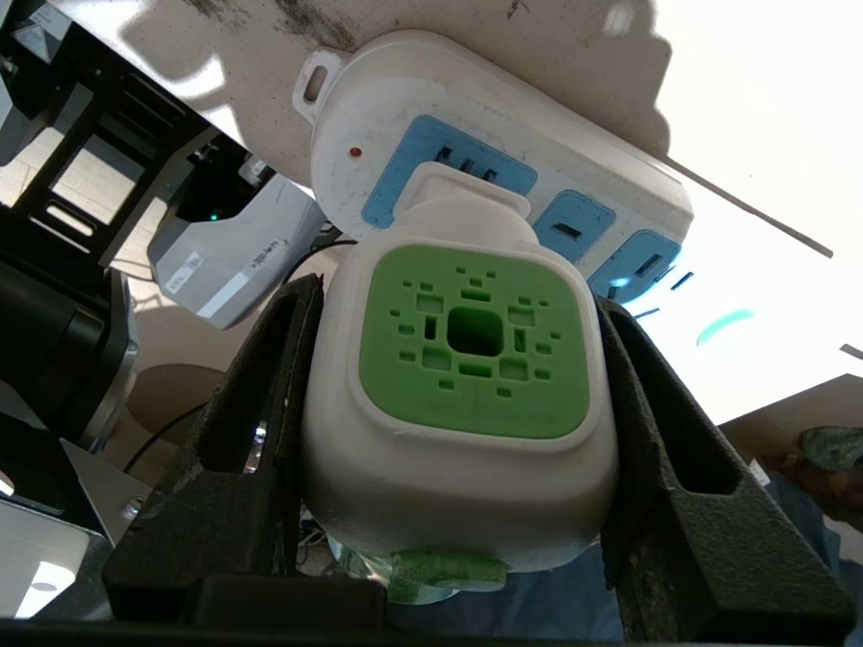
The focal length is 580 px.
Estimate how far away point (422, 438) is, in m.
0.081
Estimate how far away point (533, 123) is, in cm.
14.6
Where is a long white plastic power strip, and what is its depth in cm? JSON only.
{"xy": [539, 152], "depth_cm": 14.7}
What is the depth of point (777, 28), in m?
0.145
